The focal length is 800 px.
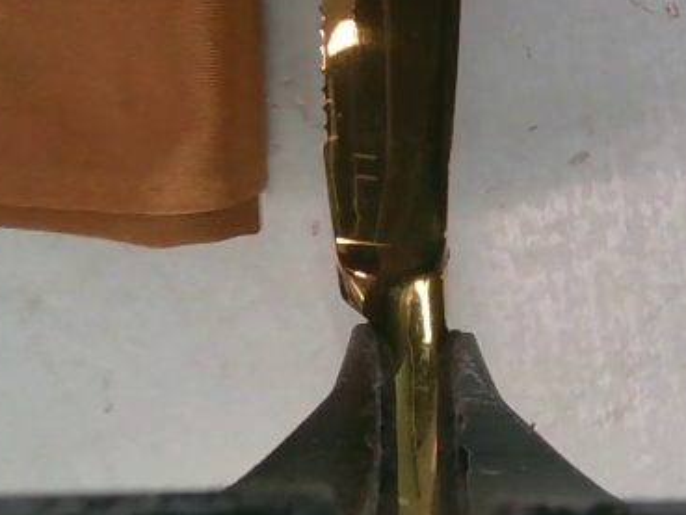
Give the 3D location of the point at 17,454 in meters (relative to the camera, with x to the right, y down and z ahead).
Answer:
(-0.097, 0.060, 0.253)

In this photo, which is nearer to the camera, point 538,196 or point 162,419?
point 538,196

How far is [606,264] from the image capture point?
16.8 centimetres

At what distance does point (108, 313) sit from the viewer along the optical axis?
0.698ft

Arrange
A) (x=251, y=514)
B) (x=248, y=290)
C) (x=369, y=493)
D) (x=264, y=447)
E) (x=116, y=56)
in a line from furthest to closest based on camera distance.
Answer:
(x=264, y=447) → (x=248, y=290) → (x=116, y=56) → (x=369, y=493) → (x=251, y=514)

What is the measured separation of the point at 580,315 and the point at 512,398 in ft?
0.100

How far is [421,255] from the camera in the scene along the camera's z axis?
12.8cm

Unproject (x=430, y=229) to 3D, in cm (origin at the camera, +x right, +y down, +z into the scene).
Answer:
(1.4, -0.4, 12.7)

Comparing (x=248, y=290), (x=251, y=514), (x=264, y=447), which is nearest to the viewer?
(x=251, y=514)

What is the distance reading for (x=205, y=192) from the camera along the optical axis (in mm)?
163

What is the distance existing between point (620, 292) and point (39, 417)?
0.552 ft

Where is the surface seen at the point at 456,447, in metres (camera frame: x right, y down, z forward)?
(0.013, 0.021, 0.090)

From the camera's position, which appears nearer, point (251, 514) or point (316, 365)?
point (251, 514)

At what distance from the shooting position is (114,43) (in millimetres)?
151

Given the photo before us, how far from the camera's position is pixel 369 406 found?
0.340 feet

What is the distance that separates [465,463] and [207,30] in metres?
0.097

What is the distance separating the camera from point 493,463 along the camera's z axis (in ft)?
0.273

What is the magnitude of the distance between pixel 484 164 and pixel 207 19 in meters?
0.061

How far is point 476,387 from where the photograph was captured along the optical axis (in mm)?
110

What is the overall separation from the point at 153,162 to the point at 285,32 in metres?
0.036

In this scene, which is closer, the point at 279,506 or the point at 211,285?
the point at 279,506

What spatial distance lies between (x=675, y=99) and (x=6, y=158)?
0.434 ft

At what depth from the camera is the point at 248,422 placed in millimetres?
222
